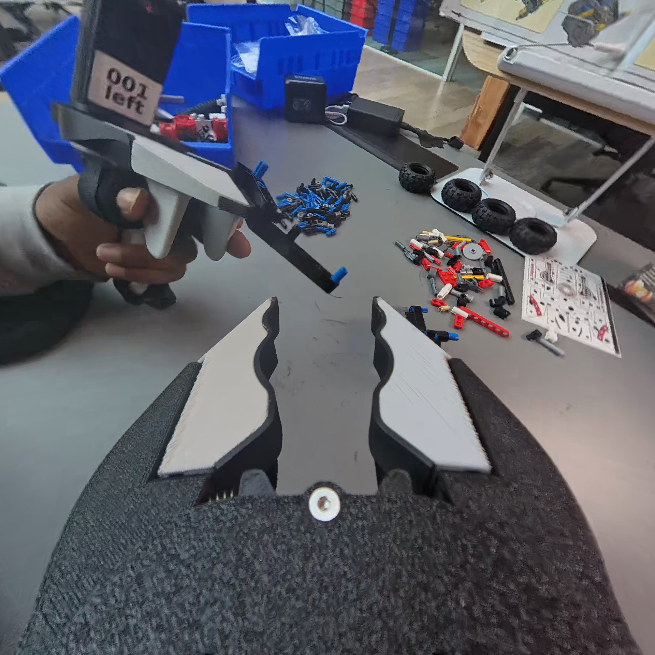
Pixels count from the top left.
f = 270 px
How far does the spot at (429,623) lie from the point of view of this shot in millimetres? Reply in plain English.
Answer: The spot at (429,623) sits about 39 millimeters away.
How much distance lies between the spot at (492,234) and the spot at (234,316), point to point in millimetres? Reply in plain English.
Answer: About 363 millimeters.
I need the actual distance from the spot at (202,511) to the spot at (15,469), not the on-screen one. I need it in millimetres. Reply in plain English.
Answer: I'd say 226 millimeters.
